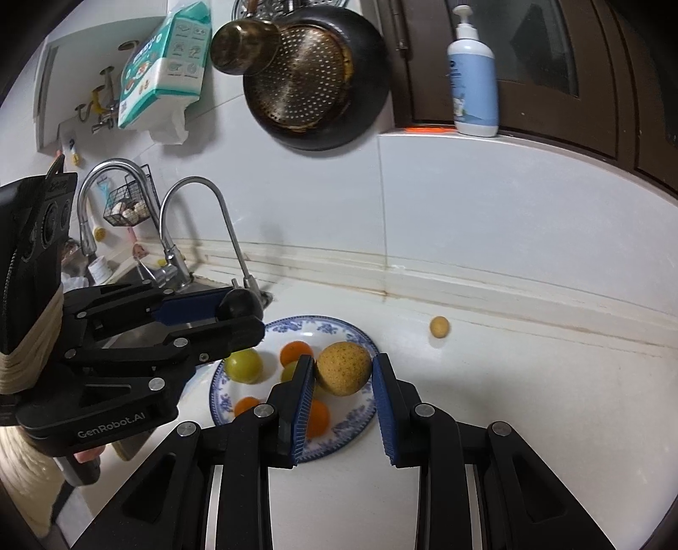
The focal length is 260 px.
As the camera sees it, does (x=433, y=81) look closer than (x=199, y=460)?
No

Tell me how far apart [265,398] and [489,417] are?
0.841 ft

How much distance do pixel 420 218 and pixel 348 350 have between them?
274mm

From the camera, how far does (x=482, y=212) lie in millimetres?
291

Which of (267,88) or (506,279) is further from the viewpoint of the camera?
(506,279)

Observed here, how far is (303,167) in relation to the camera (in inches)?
14.37

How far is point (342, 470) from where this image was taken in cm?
20.8

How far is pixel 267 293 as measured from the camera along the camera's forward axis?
0.470m

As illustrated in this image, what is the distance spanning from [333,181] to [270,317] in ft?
0.767

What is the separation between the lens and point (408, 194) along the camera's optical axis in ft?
1.064

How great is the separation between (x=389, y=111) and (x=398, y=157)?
81mm

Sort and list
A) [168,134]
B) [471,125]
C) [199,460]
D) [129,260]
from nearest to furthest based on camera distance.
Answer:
[199,460] < [471,125] < [168,134] < [129,260]

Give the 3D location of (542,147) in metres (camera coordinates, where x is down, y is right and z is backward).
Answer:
(-0.178, 0.247, -0.216)

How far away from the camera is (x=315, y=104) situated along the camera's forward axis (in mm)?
257

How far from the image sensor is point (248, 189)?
435mm

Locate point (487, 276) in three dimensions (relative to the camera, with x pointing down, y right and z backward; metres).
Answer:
(-0.020, 0.209, -0.336)

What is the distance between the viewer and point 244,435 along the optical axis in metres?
0.066

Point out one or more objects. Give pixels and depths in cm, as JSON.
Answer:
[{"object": "speckled tan fruit", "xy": [342, 369], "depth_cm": 11.2}]
